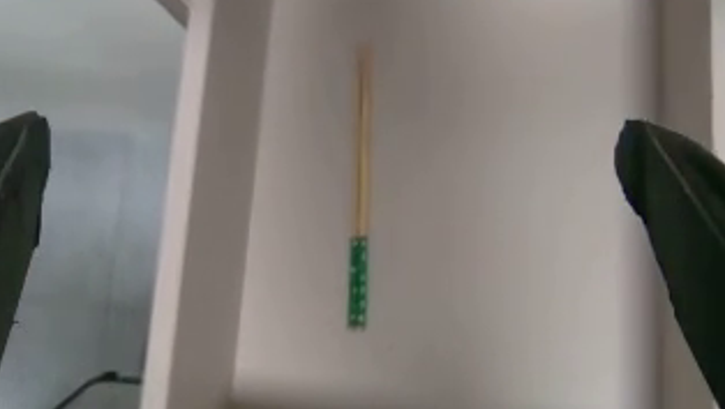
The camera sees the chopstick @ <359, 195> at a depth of 608 millimeters.
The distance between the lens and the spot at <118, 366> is 1007 millimeters.
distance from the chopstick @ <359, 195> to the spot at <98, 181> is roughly 567 millimeters
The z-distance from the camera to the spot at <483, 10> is 608 millimeters.
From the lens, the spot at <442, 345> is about 590 millimeters away.
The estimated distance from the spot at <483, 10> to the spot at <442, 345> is 265 millimeters.
